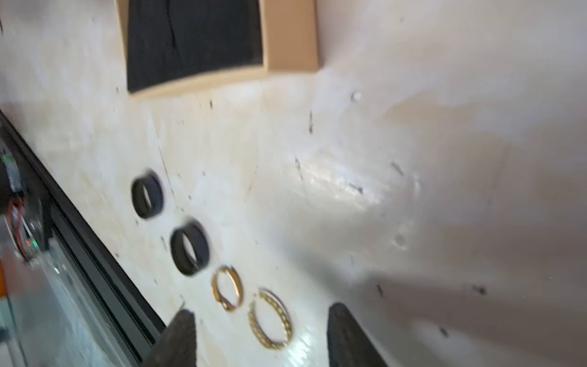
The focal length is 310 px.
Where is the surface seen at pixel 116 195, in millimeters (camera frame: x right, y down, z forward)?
(-123, 8, 208)

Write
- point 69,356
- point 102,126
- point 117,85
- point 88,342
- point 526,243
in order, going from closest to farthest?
point 526,243 < point 117,85 < point 102,126 < point 88,342 < point 69,356

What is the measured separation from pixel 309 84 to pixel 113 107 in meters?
0.15

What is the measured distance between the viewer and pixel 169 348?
0.263 feet

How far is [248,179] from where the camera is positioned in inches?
4.97

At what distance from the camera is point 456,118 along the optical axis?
0.08 metres

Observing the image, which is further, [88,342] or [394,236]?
[88,342]

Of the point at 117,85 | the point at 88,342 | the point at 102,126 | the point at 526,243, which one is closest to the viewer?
the point at 526,243

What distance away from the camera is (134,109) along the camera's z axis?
0.17 m

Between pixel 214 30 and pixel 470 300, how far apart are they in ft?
0.31

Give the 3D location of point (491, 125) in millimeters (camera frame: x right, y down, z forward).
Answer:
(44, -13, 76)

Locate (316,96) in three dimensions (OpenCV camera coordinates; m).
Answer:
(0.007, -0.027, 0.100)

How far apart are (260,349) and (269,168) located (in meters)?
0.08

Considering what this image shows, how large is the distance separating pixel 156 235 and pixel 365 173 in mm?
138

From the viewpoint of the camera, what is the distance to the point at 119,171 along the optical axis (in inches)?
7.77

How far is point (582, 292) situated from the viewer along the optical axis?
0.243 ft

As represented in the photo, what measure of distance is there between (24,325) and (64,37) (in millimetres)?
535

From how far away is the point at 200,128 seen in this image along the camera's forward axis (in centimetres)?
13.8

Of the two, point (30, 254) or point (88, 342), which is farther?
point (30, 254)

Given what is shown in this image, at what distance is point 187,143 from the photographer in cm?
14.6

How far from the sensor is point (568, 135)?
0.225 feet

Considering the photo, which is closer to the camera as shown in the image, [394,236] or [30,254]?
[394,236]

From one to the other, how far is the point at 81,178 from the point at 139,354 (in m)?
0.13
